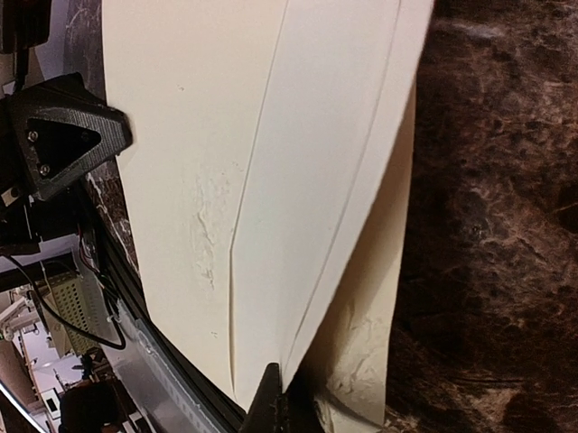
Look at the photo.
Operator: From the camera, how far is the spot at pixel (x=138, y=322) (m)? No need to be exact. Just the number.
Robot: 0.27
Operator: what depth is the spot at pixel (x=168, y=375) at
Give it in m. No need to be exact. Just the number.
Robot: 0.24
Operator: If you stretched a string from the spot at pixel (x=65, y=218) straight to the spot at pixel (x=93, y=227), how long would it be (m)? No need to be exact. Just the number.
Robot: 0.06
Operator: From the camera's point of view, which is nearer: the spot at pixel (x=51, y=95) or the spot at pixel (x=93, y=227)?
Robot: spot at pixel (x=51, y=95)
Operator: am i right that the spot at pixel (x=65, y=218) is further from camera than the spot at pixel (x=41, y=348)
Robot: no
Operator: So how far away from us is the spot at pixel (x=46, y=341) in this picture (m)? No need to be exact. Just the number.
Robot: 2.80
